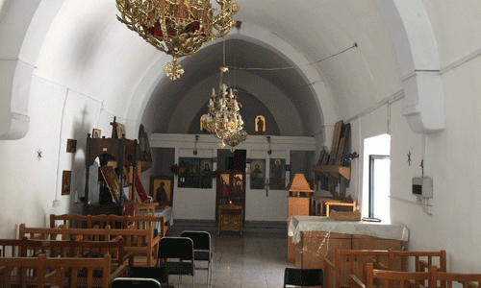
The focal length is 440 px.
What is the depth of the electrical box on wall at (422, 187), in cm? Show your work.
Edges: (411, 187), (432, 187)
True size ≈ 25.8 cm
Apparent size = 432 − 411 = 21 px
Depth = focal length × true size ÷ apparent size = 440 × 25.8 ÷ 21 = 540.6 cm
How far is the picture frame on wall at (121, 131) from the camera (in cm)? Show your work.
Edges: (119, 122), (120, 138)
True size ≈ 35.5 cm
Apparent size = √((120 − 119)² + (138 − 122)²) = 16 px
Depth = focal length × true size ÷ apparent size = 440 × 35.5 ÷ 16 = 976.2 cm
